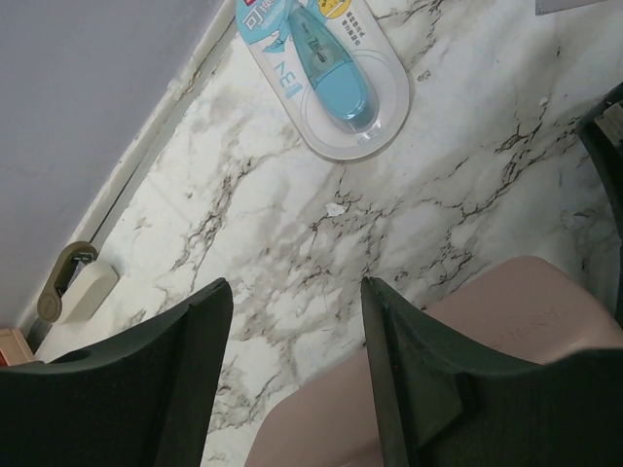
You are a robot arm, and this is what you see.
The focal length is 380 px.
please estimate depth for pixel (35,251)
In m, please.
0.322
please estimate depth for pixel (77,238)
In m, please.
0.331
please estimate depth for pixel (424,380)
In m, please.
0.070
please estimate depth for pixel (206,159)
In m, please.
0.275
please estimate depth for pixel (186,160)
In m, please.
0.284
please estimate depth for pixel (472,369)
In m, please.
0.061
How far off is pixel (36,146) from whoever took this picture, in m?
0.268
